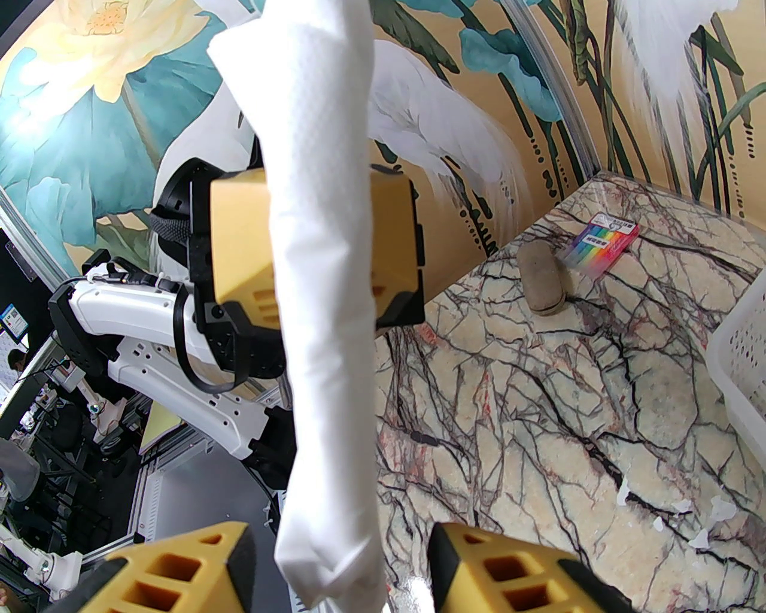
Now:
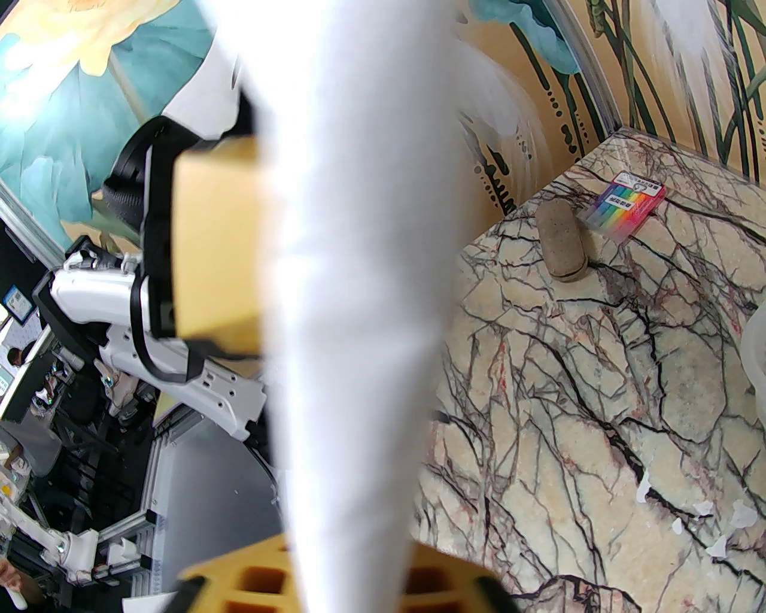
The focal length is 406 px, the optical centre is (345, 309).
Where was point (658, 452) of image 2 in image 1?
[635, 460]
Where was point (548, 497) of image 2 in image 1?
[533, 506]
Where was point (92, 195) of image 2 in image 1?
[97, 220]
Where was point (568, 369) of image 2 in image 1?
[548, 392]
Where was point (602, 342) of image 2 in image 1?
[579, 367]
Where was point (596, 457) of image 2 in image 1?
[577, 468]
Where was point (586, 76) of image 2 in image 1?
[567, 123]
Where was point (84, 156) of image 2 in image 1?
[91, 181]
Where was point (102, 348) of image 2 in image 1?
[111, 362]
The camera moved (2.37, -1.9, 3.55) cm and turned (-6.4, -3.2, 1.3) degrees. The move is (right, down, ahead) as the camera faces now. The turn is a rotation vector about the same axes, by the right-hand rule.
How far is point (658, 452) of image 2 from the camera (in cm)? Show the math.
In image 1: (635, 460)
Lens distortion: too large to triangulate
Estimated depth ≈ 25.6 cm
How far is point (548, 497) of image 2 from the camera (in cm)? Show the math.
In image 1: (533, 506)
Lens distortion: too large to triangulate
Estimated depth ≈ 31.0 cm
